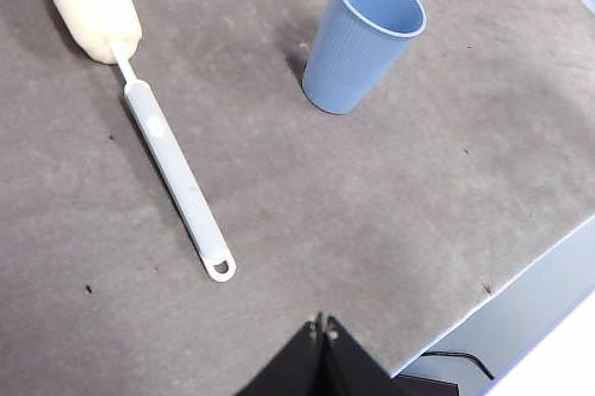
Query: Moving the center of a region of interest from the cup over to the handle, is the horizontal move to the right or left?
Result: left
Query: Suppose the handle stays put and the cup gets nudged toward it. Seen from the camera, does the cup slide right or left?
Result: left
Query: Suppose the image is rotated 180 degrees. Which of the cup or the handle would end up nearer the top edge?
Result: the handle
